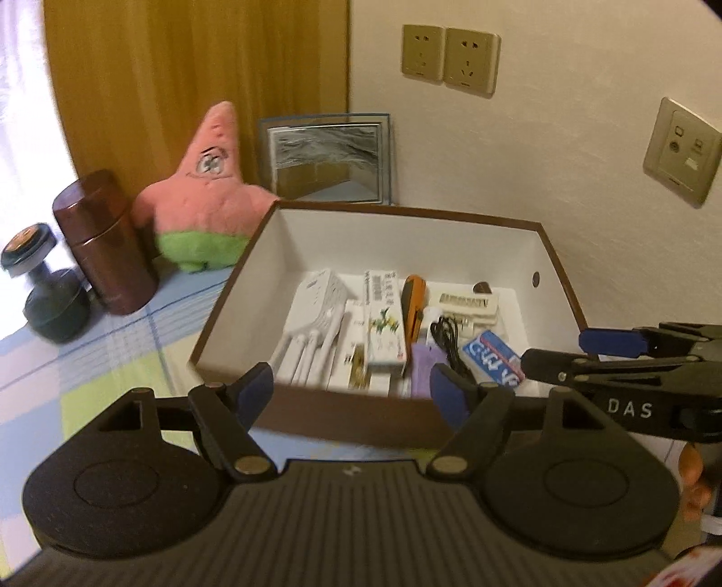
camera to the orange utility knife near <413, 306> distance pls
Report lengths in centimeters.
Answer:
38.9 centimeters
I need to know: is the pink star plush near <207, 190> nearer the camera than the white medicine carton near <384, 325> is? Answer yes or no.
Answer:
no
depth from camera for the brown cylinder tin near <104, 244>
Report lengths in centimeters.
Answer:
34.8 centimeters
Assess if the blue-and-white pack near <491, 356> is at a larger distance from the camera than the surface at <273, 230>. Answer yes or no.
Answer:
no
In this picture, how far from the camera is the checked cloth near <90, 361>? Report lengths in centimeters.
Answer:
35.1 centimeters
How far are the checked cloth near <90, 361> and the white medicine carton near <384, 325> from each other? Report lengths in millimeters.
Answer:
396 millimeters
